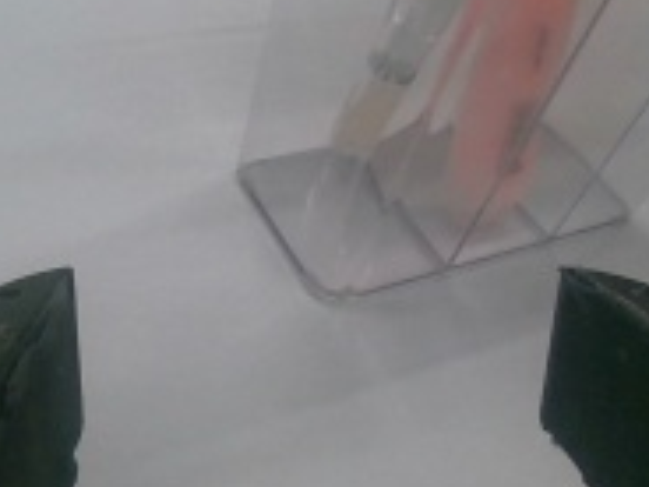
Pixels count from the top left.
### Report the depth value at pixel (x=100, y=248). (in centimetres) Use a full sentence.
Pixel (x=100, y=248) sits 20.5 centimetres from the camera.

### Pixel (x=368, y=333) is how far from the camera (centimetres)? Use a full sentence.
The z-distance from the camera to pixel (x=368, y=333) is 20.9 centimetres.

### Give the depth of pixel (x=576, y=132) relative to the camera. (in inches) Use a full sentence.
Looking through the camera, pixel (x=576, y=132) is about 8.1 inches away.

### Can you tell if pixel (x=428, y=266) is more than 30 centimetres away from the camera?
No

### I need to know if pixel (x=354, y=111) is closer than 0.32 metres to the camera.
Yes

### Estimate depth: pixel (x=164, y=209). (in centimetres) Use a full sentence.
The distance from the camera to pixel (x=164, y=209) is 22.1 centimetres.

